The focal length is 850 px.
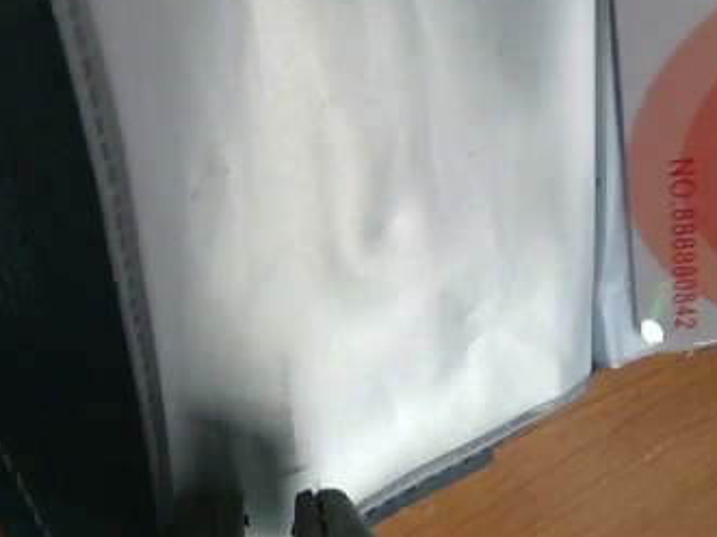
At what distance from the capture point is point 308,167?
0.082 metres

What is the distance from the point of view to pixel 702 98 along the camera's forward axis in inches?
4.01

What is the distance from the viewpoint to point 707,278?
0.116 metres

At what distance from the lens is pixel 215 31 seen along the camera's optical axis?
70 millimetres

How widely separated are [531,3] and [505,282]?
3.3 cm

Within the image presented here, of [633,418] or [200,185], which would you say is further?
[633,418]

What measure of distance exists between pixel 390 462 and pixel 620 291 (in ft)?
0.127

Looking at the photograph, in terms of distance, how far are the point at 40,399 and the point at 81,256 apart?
15 mm

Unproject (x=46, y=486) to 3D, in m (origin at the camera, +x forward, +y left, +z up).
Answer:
(0.081, 0.031, -0.021)

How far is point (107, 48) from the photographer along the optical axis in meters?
0.065

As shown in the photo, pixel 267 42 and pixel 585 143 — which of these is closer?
pixel 267 42

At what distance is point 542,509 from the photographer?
14.4cm

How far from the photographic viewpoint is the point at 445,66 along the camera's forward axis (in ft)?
0.283

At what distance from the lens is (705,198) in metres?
0.109

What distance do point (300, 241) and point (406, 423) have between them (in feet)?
0.110

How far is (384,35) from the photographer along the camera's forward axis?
0.081 metres

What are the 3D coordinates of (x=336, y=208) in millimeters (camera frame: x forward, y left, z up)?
(86, 2, 6)

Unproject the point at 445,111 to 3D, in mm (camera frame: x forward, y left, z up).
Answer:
(89, -9, 16)

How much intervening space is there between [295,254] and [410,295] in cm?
1.8

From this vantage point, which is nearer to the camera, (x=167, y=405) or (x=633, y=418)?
(x=167, y=405)

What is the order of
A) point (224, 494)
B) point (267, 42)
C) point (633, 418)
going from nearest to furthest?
point (267, 42) < point (224, 494) < point (633, 418)

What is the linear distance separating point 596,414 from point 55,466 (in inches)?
3.57

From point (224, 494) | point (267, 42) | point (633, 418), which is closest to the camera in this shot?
point (267, 42)
